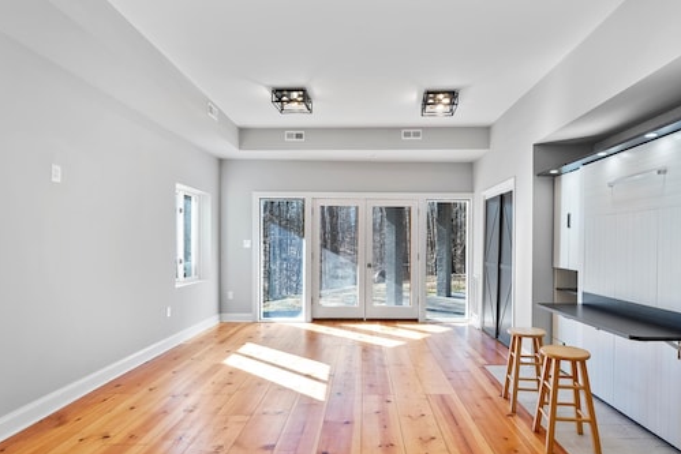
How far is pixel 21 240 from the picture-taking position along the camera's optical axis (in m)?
3.06

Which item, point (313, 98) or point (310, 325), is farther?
point (310, 325)

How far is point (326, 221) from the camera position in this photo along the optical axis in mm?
7113

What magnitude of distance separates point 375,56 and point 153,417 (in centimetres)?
332

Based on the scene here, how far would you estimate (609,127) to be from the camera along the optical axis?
12.6 ft

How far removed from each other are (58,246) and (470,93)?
4009mm

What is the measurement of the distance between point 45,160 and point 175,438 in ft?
6.98

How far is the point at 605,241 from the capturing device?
335 centimetres

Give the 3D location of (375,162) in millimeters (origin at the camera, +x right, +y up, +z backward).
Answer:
(568, 998, -7076)

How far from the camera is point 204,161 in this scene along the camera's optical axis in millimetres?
6446

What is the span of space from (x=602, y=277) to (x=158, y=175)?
14.7 ft

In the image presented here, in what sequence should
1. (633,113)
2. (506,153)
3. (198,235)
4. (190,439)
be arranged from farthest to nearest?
1. (198,235)
2. (506,153)
3. (633,113)
4. (190,439)

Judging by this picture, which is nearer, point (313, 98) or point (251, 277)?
point (313, 98)

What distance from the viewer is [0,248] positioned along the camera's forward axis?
9.47 ft

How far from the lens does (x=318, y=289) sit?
7.09 m

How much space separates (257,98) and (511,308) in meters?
3.77

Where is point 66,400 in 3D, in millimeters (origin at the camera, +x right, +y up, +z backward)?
(-2044, -1301, -3426)

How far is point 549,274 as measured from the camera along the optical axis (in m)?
4.49

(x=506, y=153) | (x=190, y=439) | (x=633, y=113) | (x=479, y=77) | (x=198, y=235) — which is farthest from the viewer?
(x=198, y=235)

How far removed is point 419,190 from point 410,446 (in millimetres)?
4845

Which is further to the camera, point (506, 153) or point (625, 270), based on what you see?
point (506, 153)

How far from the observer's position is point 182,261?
6049mm

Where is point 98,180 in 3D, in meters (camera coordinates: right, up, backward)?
(-2.04, 0.39, -3.96)
